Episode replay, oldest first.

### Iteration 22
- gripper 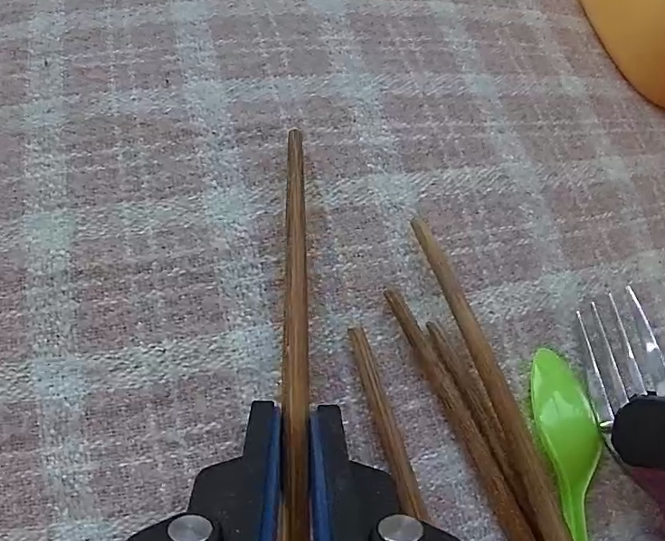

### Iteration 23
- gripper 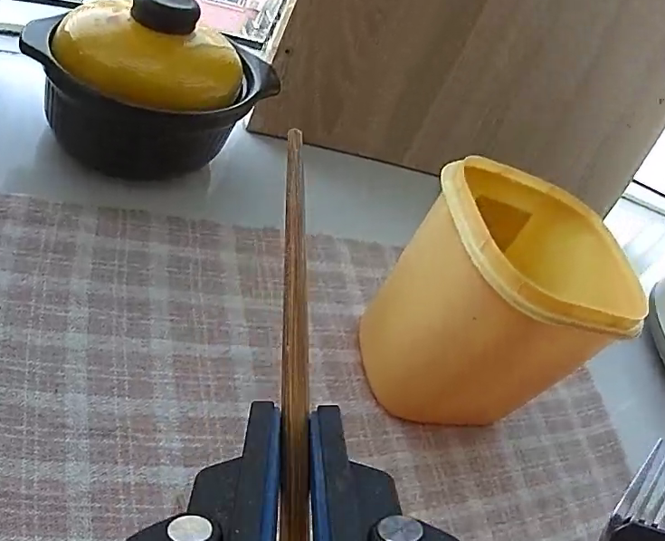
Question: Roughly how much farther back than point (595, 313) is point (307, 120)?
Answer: 246 mm

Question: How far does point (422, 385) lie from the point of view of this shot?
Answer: 327 mm

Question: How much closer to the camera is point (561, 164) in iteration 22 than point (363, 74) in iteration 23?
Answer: 311 mm


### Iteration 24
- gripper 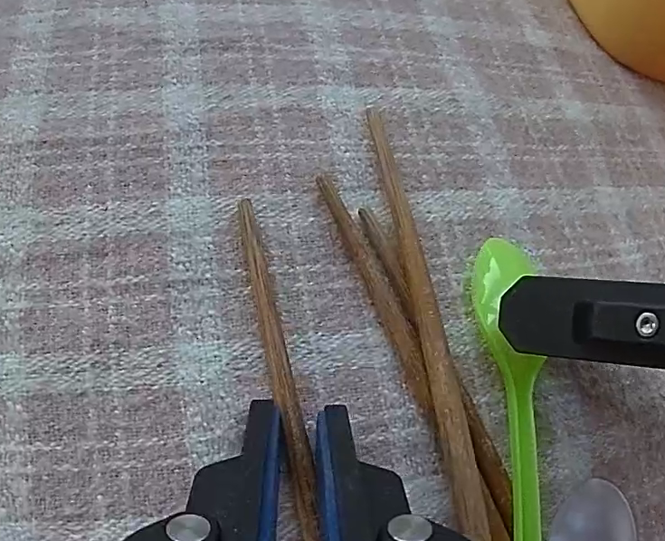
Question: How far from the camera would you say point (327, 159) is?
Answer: 160 mm

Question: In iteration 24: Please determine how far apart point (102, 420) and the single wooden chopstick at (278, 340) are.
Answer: 46 mm


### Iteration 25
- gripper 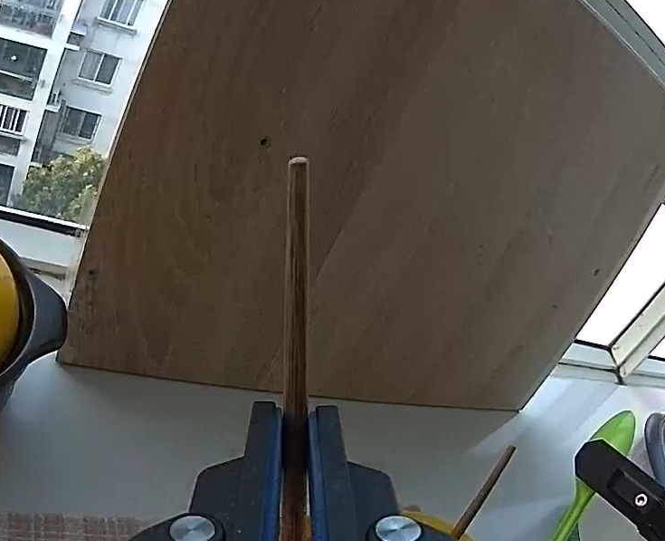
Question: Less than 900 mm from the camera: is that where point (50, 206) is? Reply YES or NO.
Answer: YES

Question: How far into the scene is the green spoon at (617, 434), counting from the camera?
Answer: 221 mm

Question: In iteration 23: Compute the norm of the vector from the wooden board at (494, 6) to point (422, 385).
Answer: 374 mm

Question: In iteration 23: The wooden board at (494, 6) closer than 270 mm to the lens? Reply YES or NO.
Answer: NO

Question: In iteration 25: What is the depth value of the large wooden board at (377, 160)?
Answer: 394 mm

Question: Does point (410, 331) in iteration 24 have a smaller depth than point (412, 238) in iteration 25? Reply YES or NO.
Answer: YES

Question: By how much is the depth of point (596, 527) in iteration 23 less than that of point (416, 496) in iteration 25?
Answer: 106 mm

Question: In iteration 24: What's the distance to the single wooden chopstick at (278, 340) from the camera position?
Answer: 134 mm

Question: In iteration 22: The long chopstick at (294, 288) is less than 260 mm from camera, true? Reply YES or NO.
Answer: YES

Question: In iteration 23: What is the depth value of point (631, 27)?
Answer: 540 mm

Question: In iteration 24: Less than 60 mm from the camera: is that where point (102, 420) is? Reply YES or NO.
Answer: NO

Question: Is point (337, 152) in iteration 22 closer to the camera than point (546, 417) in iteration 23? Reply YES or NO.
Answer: YES

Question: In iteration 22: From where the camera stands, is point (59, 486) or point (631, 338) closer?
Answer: point (59, 486)

